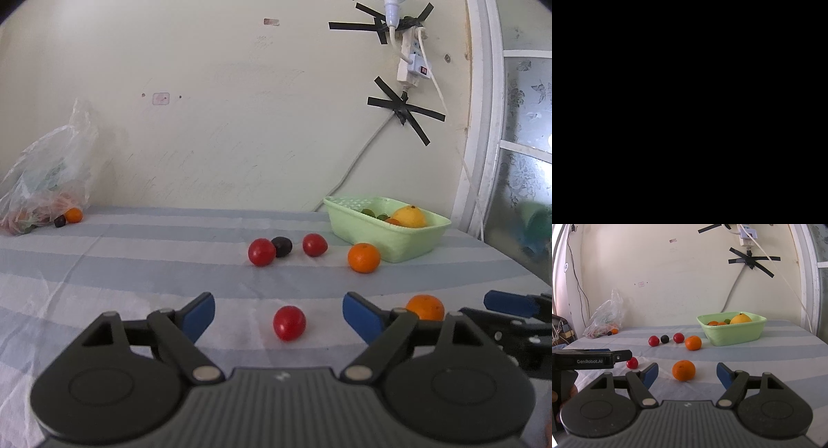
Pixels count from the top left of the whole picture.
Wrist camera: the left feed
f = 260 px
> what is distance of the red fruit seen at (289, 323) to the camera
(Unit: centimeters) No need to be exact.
~17 centimeters
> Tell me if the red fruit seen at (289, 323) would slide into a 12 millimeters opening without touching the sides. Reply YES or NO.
NO
